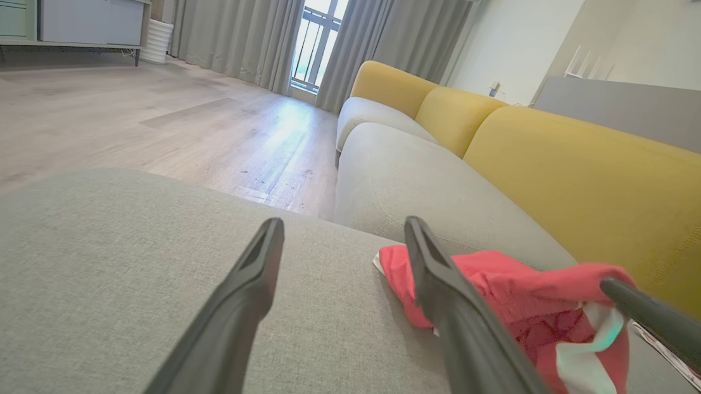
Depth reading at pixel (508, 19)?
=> 234 cm
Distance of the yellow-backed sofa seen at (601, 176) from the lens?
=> 83 cm
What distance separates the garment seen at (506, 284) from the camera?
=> 23 cm
